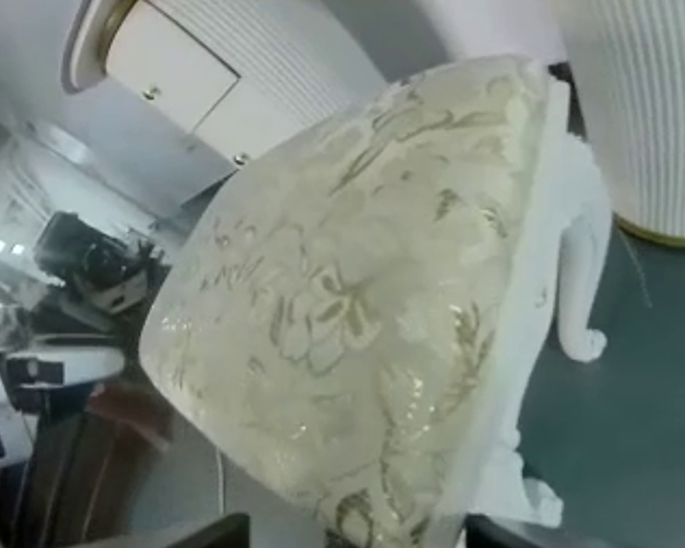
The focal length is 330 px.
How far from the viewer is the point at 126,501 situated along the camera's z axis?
1054 millimetres

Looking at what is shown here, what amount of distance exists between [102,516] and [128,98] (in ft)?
7.018

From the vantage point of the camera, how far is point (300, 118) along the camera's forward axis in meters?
0.640

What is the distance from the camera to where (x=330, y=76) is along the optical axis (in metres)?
0.630

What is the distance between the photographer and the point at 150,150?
6.759ft

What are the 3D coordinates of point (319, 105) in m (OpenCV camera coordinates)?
(-0.044, -0.335, 0.640)

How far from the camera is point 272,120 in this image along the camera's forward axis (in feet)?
2.073

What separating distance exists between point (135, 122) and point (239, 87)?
174.1 centimetres

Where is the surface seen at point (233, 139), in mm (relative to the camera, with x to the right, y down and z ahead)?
(-221, -282, 664)

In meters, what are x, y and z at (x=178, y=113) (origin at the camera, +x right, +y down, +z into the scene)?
(-0.319, -0.331, 0.615)

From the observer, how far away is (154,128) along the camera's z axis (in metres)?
1.819

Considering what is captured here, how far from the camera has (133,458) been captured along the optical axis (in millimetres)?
1144

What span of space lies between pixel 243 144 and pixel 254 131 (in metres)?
0.043

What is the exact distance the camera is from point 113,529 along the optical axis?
3.238 feet

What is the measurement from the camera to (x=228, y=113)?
24.14 inches
